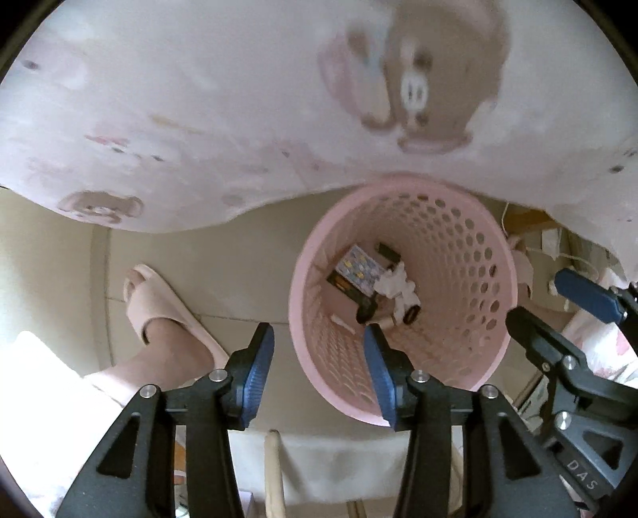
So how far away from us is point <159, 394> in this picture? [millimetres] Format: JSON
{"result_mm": 61}
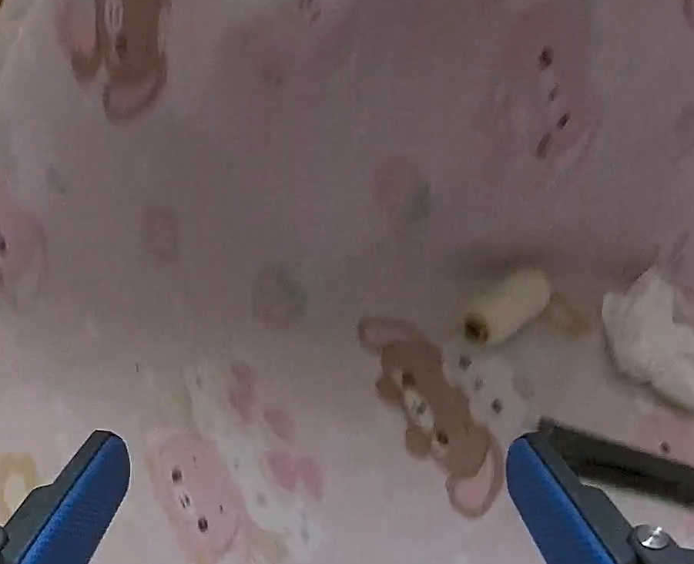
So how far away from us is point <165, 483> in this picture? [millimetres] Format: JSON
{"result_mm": 155}
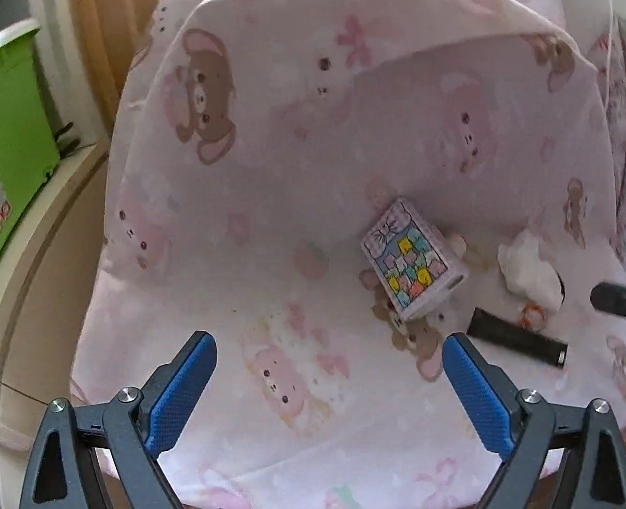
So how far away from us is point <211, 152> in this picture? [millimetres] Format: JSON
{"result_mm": 192}
